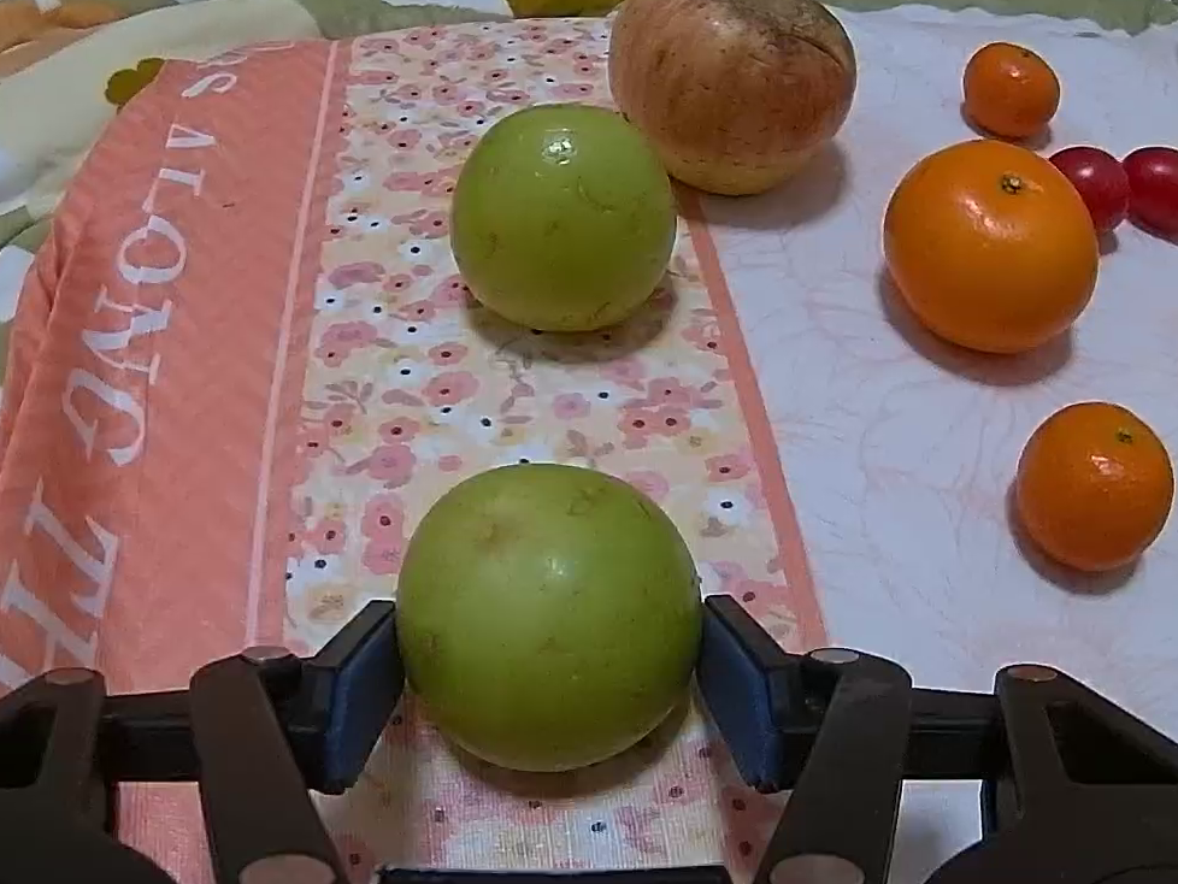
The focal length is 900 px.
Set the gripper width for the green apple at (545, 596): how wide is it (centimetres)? 4.7cm.
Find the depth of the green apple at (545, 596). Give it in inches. 5.0in.
